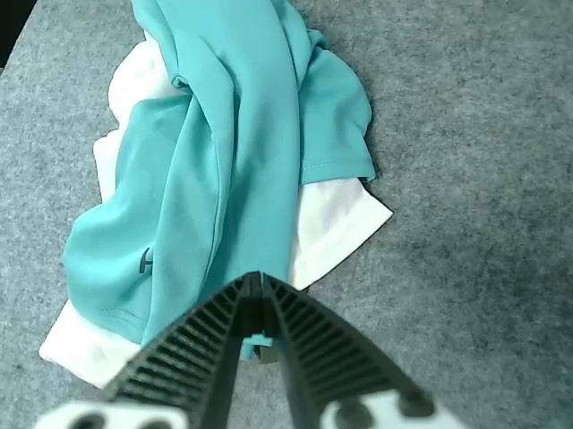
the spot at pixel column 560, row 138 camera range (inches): 9.8
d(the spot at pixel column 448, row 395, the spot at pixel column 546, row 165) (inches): 5.9
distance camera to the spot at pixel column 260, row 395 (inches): 10.1
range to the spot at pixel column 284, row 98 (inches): 9.5
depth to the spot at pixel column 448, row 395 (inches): 9.0
